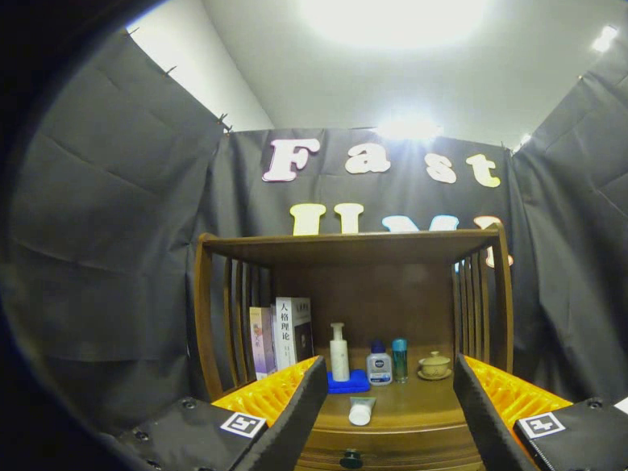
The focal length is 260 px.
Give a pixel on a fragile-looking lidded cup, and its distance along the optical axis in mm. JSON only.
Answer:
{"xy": [434, 366], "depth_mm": 515}

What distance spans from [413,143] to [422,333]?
4.040 ft

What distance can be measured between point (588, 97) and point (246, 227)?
5.954ft

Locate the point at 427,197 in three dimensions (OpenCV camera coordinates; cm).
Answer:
(54.1, -22.3, 118.9)

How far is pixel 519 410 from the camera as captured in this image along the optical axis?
2.16 inches

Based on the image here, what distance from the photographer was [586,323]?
521 millimetres

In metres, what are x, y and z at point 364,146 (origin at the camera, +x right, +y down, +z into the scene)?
(0.251, -0.570, 1.377)

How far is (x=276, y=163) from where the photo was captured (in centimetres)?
135.0

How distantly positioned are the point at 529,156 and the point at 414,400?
1653 mm

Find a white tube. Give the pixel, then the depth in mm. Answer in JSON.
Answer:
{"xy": [362, 411], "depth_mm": 349}

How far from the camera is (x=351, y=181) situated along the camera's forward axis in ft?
4.128

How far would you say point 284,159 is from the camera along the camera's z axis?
1.361 m

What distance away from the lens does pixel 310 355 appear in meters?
0.626

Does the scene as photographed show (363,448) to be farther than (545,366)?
No

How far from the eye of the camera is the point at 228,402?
89 millimetres

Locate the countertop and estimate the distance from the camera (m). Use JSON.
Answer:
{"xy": [423, 410], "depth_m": 0.362}

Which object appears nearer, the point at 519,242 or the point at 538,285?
the point at 538,285

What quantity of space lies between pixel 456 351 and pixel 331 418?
412 millimetres

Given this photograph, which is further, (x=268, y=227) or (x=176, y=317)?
(x=268, y=227)

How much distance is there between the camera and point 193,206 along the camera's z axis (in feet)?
3.937

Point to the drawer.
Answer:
(391,455)
